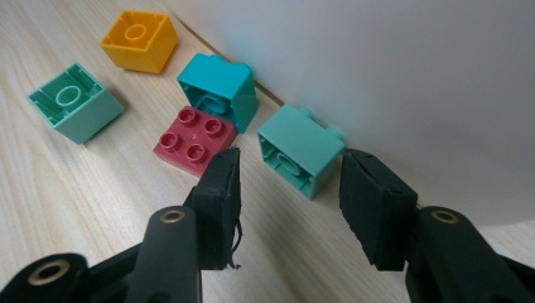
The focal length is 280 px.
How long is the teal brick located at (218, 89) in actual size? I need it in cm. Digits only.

4.2

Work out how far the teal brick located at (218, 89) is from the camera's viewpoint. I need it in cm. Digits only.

12.6

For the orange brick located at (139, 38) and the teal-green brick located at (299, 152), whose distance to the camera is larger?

orange brick

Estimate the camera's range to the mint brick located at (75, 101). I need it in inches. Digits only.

5.6

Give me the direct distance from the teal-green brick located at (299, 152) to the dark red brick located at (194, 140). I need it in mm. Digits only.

59

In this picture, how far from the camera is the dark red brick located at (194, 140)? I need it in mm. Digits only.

140

